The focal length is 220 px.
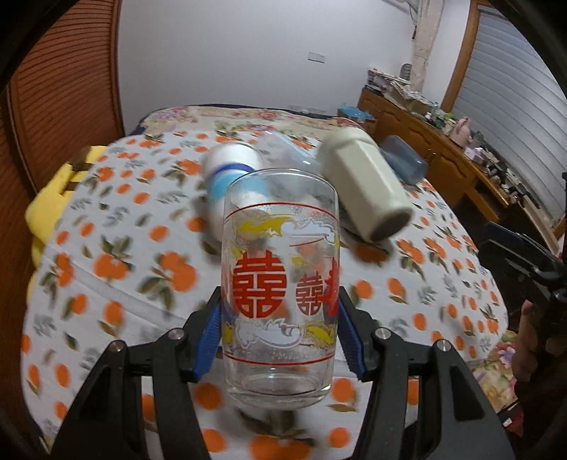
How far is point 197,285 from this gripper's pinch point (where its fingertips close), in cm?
8.4

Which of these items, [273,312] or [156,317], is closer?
[273,312]

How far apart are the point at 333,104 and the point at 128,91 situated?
2119mm

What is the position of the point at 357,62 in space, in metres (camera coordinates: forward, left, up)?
(1.611, -0.781, 1.785)

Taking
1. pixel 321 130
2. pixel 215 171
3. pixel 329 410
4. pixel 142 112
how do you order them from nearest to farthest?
pixel 329 410 → pixel 215 171 → pixel 321 130 → pixel 142 112

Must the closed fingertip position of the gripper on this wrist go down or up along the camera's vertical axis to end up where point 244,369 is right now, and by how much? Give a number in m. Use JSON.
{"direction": "down", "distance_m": 0.020}

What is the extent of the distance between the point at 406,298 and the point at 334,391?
13.1 centimetres

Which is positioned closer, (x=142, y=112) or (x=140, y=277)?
(x=140, y=277)

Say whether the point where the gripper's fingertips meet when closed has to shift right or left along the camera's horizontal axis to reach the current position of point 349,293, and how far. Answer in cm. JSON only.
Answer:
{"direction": "right", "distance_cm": 6.6}

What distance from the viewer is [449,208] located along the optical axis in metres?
0.369

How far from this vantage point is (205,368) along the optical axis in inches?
2.64

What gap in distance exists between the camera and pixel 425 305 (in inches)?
8.00

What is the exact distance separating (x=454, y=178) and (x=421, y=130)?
0.474 metres

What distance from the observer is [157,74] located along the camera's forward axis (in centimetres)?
131.0

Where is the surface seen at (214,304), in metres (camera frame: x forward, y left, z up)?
(0.094, 0.031, -0.032)

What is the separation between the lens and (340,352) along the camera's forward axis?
0.158 meters

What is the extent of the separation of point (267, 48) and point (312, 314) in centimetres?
217.1

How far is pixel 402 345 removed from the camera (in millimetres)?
65

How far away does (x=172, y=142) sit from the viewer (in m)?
0.316

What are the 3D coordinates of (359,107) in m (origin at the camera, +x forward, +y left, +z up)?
(1.981, -0.854, 1.402)

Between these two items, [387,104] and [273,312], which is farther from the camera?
[387,104]

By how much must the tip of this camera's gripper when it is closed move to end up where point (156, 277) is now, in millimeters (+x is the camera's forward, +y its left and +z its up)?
(37, 111, -2)

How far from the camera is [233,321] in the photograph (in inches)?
3.30

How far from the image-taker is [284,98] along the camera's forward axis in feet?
6.135

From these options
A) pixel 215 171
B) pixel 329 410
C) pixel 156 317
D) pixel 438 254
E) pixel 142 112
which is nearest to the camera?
pixel 329 410

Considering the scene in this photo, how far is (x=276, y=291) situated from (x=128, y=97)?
2362 millimetres

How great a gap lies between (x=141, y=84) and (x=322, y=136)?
1.754 metres
